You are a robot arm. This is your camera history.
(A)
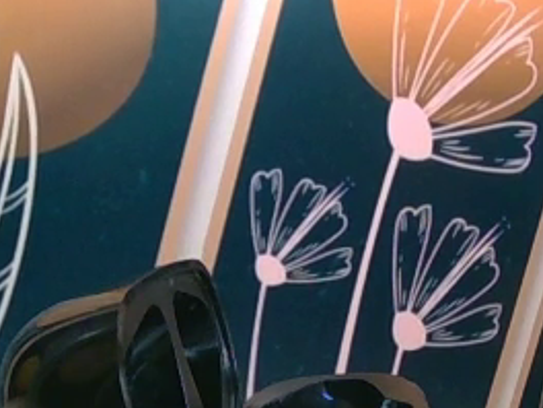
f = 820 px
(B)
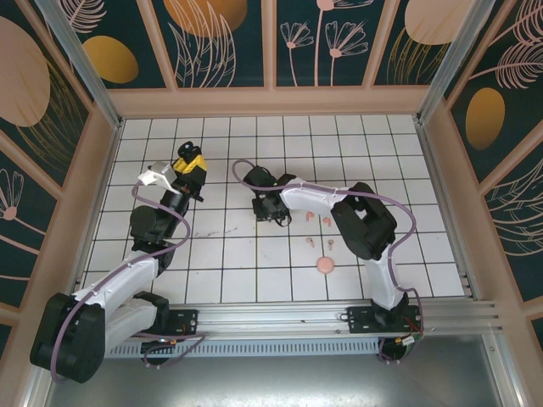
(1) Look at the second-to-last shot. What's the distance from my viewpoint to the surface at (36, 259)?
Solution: 21 inches.
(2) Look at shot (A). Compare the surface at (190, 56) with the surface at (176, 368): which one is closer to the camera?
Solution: The surface at (176, 368).
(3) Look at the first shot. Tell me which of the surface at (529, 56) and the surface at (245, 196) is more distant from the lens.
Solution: The surface at (529, 56).
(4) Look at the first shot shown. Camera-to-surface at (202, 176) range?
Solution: 23 inches.
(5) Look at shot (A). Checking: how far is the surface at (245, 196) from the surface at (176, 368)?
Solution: 20 inches.
